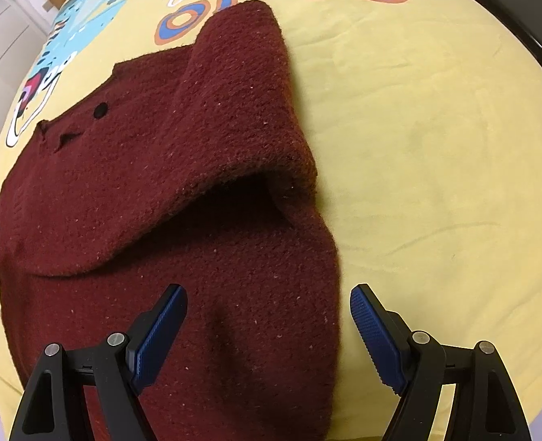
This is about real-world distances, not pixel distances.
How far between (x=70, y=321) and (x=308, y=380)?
0.203 meters

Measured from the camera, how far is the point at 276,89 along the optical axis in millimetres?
122

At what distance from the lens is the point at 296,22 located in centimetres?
18.4

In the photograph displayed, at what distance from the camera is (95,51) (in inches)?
11.13

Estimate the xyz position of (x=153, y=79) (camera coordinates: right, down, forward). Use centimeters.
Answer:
(-10.7, -12.8, 18.3)

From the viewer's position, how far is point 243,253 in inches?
5.57

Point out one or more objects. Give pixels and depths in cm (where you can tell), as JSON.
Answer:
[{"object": "yellow cloth", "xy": [458, 145], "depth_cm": 13.4}, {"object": "black button", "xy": [100, 109], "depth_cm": 19.6}, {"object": "sweater", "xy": [146, 193]}]

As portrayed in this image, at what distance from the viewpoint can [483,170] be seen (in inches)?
4.96

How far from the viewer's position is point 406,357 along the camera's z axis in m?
0.063

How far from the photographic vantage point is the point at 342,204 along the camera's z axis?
0.143m

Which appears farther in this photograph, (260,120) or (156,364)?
(260,120)

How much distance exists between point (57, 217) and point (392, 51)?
0.343 m

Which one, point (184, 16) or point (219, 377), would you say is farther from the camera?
point (184, 16)

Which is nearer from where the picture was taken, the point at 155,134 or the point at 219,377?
the point at 219,377

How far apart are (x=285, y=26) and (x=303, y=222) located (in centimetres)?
19.2

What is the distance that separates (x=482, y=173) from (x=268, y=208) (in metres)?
0.152

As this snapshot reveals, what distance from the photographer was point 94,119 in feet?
0.637

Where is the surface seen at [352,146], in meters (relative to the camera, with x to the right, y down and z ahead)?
(0.052, -0.047, 0.149)
